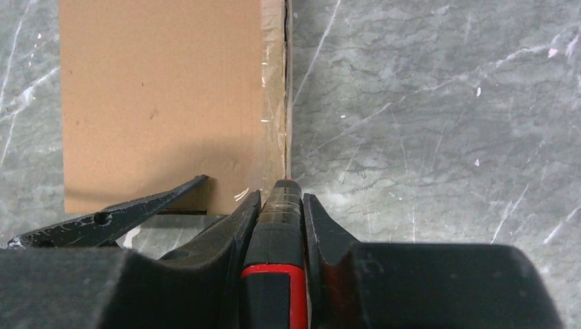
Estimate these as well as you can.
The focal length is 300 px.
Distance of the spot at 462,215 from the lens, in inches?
11.1 inches

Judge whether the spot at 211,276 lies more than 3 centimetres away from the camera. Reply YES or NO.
YES

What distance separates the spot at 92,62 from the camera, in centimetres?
23.3 centimetres

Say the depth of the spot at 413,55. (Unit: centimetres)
28.1 centimetres

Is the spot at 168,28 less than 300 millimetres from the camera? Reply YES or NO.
YES

